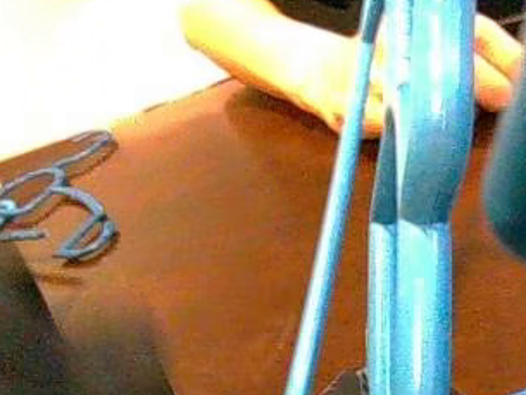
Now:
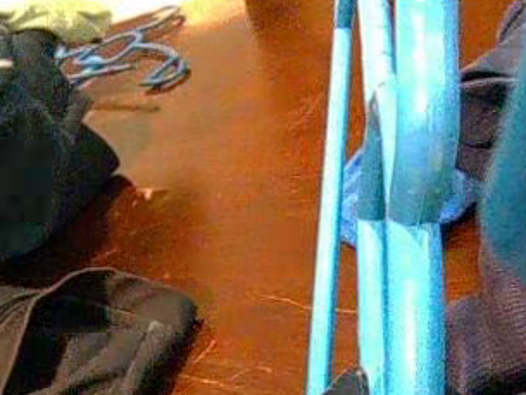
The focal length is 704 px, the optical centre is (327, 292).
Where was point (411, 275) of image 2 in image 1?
moved
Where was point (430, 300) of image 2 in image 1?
moved
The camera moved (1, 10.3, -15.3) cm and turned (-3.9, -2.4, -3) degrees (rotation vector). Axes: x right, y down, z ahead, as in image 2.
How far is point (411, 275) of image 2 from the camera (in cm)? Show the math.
In image 1: it moved, so can't triangulate
Depth ~ 7.8 cm
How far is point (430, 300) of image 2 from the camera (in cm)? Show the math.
In image 1: it moved, so can't triangulate
Depth ~ 7.7 cm
